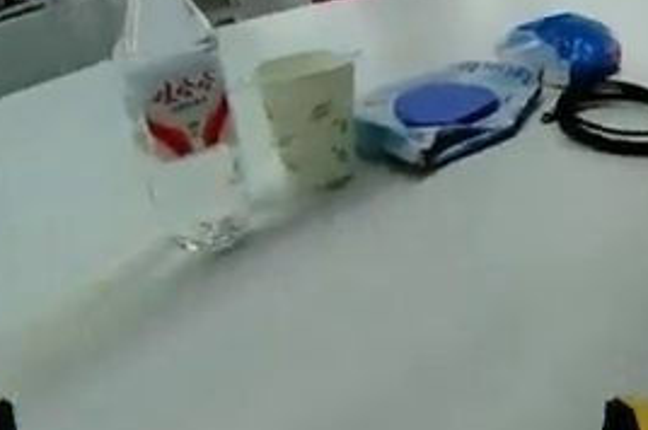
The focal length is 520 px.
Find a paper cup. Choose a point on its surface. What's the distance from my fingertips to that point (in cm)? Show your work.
Where the fingertips would meet: pixel (312, 368), depth ≈ 12.4 cm
Paper cup: pixel (308, 88), depth ≈ 31.7 cm
Ahead = object depth - fingertip depth = 31.7 - 12.4 = 19.3 cm
Right of the fingertips ≈ -0.7 cm
Down from the fingertips ≈ -10.1 cm
Straight-line distance = √(ahead² + right² + down²) = √(19.3² + (-0.7)² + (-10.1)²) = 21.8 cm
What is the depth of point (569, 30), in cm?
51.6
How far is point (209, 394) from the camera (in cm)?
19.7
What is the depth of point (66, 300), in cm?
26.7
